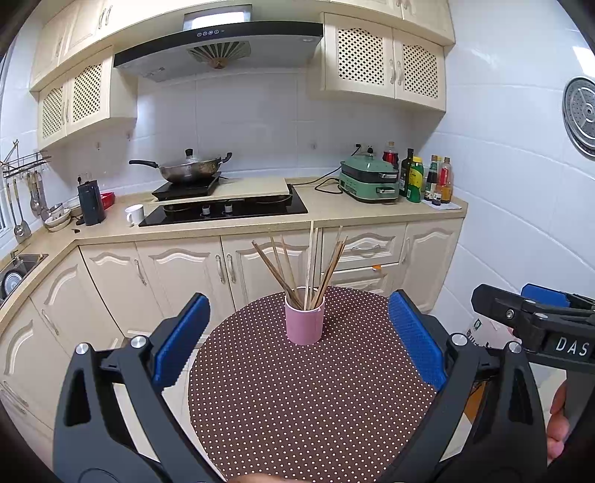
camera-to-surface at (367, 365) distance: 397 millimetres
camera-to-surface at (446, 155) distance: 1092 millimetres
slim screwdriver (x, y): Not in view
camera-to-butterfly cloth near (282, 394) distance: No butterfly cloth in this image
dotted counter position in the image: (312, 401)
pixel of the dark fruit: No dark fruit in view
